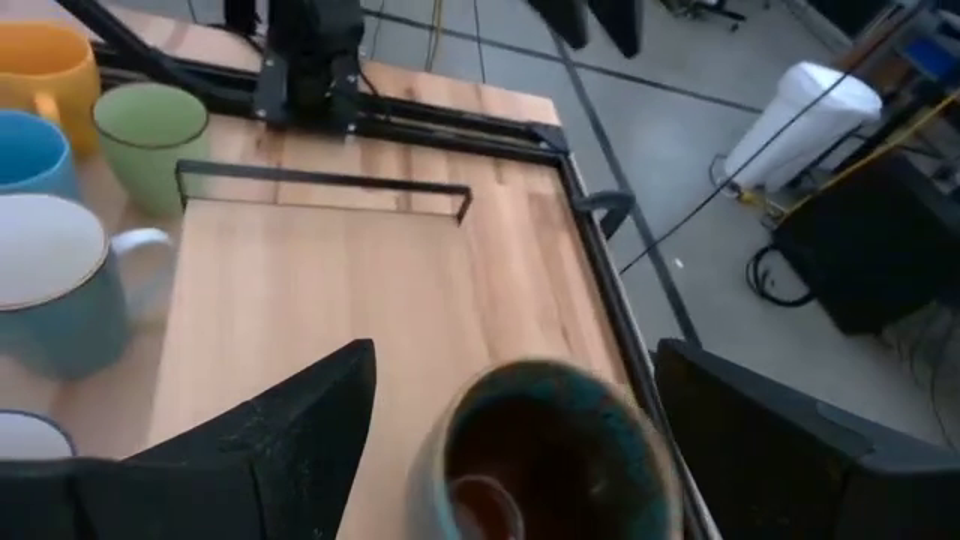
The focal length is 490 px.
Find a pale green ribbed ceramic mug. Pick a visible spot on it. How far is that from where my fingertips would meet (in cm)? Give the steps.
Where the fingertips would meet: at (525, 357), depth ≈ 10.9 cm
Pale green ribbed ceramic mug: at (152, 119), depth ≈ 44.5 cm
Forward = object depth - fingertip depth = 44.5 - 10.9 = 33.6 cm
Right of the fingertips ≈ -31.0 cm
Down from the fingertips ≈ -16.1 cm
Distance = √(forward² + right² + down²) = √(33.6² + (-31.0)² + (-16.1)²) = 48.5 cm
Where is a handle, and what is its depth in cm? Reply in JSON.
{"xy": [135, 239], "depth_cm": 35.1}
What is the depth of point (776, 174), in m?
2.619
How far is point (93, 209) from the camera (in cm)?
46.2
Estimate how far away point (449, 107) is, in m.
0.751
